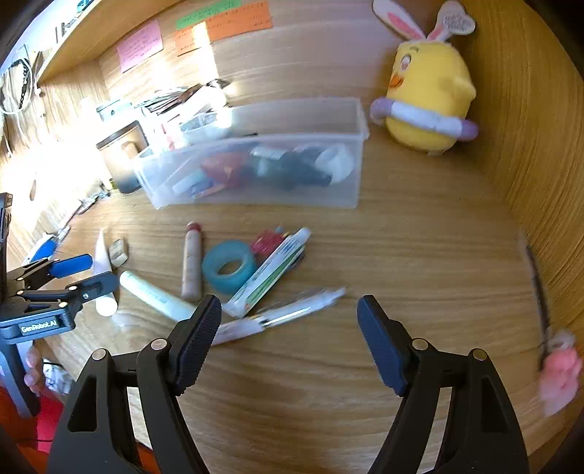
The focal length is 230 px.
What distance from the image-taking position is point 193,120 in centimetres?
30.8

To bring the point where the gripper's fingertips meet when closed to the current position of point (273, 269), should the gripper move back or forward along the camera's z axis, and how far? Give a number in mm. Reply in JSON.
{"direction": "forward", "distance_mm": 23}

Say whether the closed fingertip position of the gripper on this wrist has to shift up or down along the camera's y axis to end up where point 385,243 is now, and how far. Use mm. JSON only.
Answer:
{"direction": "up", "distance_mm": 35}

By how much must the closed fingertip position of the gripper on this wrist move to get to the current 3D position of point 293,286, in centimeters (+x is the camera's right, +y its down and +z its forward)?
(0.3, -0.5, 2.8)

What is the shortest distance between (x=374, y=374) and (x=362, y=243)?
10.2 centimetres

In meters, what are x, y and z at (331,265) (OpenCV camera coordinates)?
(0.032, 0.018, 0.164)

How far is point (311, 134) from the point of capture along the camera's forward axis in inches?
6.27

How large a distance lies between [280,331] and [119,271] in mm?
190

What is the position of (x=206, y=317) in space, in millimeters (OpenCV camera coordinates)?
(-36, 33, 92)

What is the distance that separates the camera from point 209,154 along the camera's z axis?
19.1cm

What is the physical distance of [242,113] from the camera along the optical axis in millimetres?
300

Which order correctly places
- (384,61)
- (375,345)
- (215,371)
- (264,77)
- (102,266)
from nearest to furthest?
(375,345) → (215,371) → (102,266) → (384,61) → (264,77)

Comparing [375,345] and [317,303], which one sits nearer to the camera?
[375,345]

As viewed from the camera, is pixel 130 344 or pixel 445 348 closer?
pixel 445 348

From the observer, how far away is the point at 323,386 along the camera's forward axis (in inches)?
4.15

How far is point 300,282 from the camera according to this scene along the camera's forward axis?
158 millimetres

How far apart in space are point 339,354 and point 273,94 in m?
0.433

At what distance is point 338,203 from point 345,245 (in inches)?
1.90

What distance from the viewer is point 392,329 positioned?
79mm

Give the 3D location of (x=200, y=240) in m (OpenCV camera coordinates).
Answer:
(-0.079, -0.001, 0.193)

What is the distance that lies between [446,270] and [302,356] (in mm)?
123

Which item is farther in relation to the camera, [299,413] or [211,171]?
[211,171]

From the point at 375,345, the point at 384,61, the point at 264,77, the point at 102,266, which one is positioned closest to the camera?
the point at 375,345

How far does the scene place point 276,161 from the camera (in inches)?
7.27

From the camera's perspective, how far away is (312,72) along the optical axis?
32.3cm

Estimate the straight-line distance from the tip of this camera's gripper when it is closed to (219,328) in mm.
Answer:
47

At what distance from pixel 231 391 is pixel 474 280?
188mm
